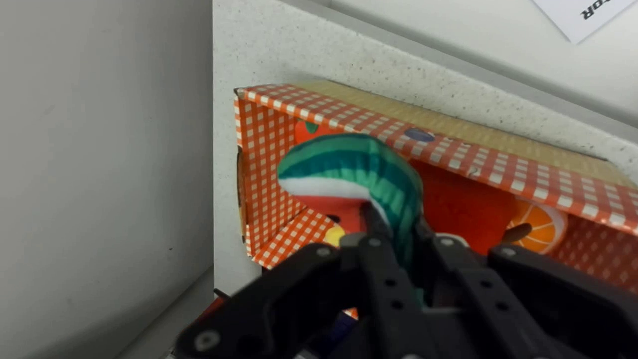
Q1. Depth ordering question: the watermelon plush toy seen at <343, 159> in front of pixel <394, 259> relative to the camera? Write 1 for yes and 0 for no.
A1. 0

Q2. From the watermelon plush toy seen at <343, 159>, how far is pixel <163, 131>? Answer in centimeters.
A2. 39.2 centimeters.

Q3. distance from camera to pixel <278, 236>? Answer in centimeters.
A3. 38.0 centimeters.

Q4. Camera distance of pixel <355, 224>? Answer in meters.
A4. 0.172 meters.

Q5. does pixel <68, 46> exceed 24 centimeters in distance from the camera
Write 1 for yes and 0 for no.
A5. 1

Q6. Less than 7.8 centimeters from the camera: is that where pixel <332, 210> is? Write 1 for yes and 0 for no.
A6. 0

